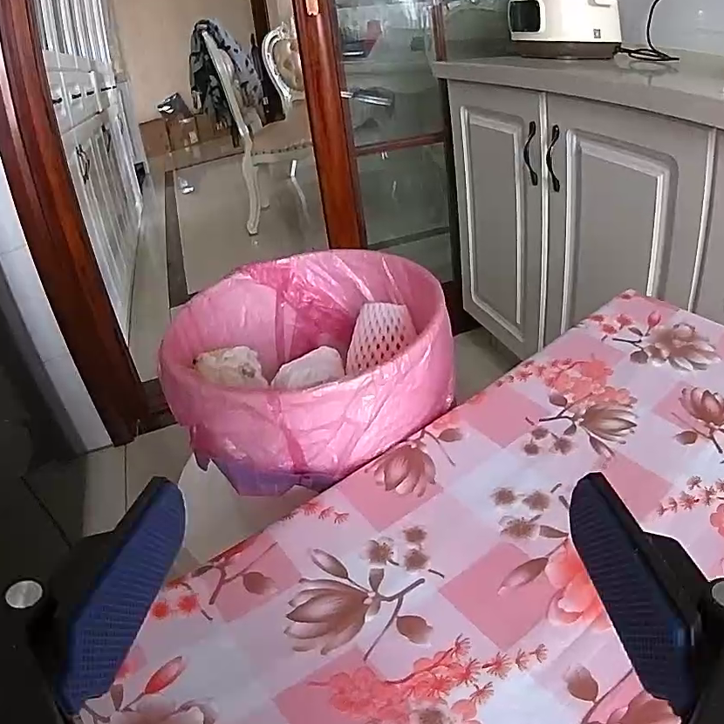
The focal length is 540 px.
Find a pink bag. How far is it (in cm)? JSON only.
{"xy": [275, 441], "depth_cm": 35.9}
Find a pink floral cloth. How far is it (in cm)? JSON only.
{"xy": [396, 697], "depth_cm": 23.2}
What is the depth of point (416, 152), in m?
1.455
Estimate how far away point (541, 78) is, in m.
0.845
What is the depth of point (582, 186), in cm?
88.6
